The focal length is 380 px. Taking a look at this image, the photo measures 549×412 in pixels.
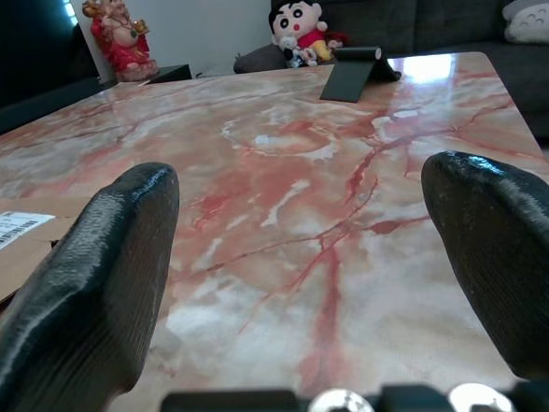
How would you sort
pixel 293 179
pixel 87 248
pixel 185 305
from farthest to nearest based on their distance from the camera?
pixel 293 179
pixel 185 305
pixel 87 248

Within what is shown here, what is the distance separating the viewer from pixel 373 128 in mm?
437

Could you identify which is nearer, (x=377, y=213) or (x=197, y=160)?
(x=377, y=213)

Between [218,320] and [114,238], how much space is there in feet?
0.576

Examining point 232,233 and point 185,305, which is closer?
point 185,305

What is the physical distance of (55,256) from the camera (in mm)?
59

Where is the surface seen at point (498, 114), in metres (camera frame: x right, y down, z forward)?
(0.240, -0.098, 0.413)

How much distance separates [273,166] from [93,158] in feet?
0.910

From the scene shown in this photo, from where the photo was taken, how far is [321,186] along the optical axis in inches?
13.48

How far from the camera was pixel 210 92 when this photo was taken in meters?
0.734

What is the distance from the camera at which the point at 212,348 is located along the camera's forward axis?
20.9 cm

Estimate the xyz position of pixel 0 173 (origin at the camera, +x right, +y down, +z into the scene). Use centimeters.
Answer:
(-39.0, -4.6, 53.4)

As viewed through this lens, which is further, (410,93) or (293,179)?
(410,93)

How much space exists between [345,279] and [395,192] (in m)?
0.108

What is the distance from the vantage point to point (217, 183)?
38.2 cm

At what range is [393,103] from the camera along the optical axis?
497 millimetres

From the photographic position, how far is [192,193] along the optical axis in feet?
1.223

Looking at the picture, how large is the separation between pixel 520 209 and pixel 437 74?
582mm

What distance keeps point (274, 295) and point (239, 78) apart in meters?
0.648

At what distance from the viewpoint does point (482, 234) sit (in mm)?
77

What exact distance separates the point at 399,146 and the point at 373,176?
6.6 centimetres

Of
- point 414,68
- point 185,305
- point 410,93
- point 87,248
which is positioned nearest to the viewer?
point 87,248

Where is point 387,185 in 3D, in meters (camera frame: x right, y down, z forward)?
(0.095, -0.017, 0.325)
